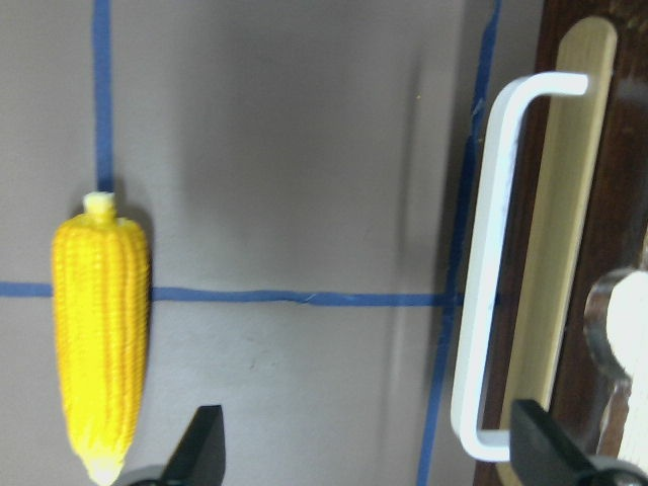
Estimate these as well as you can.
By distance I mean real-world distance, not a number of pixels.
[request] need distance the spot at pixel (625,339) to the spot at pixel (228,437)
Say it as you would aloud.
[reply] twenty-eight centimetres
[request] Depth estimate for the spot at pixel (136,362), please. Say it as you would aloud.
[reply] twenty-nine centimetres
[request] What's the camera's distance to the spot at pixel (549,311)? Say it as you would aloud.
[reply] nineteen centimetres
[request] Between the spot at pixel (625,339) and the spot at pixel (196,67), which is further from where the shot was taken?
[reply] the spot at pixel (196,67)
